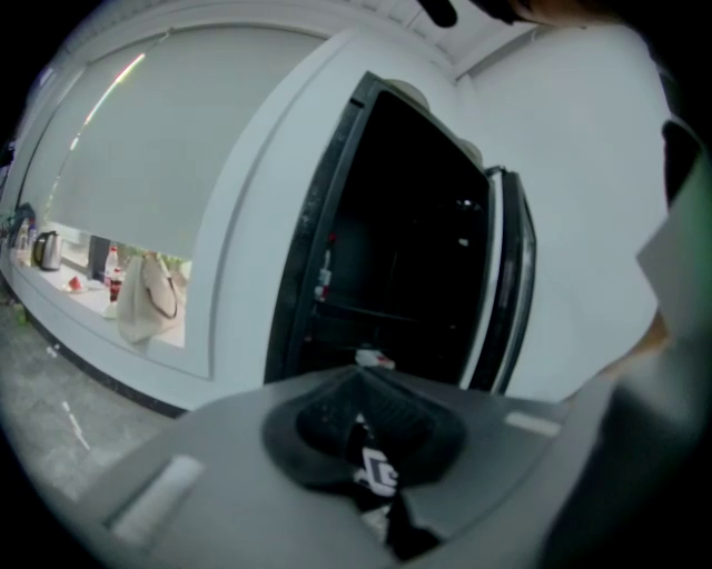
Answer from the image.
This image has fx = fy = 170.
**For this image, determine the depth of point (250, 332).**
18.0 inches

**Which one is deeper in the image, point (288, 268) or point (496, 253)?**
Point (496, 253)

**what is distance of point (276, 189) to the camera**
18.2 inches

